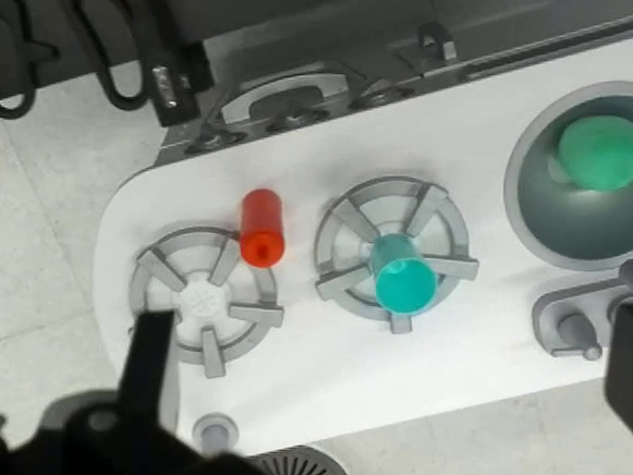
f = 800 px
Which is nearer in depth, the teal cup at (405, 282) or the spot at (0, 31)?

It's the spot at (0, 31).

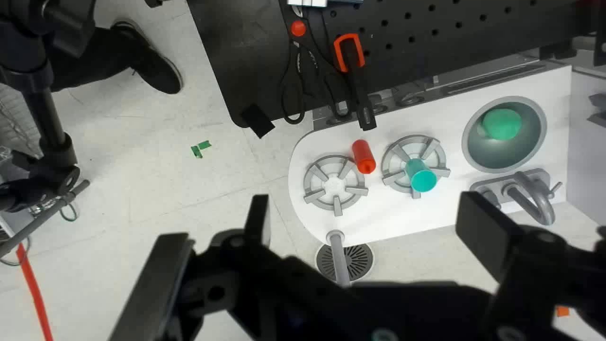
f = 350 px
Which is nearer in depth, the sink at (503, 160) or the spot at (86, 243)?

It's the sink at (503, 160).

